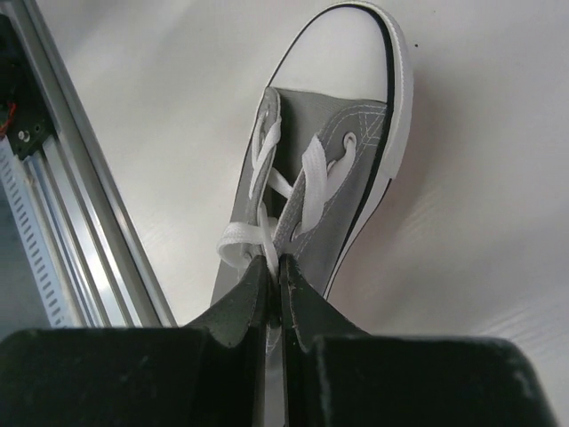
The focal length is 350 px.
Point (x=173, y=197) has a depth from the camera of 327 mm.
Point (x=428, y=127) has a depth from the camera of 230 mm.
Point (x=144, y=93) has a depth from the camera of 350 mm.
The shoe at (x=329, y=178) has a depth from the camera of 157 mm.
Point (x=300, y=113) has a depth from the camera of 183 mm.
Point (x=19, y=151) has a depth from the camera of 425 mm.
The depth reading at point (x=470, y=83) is 220 mm.
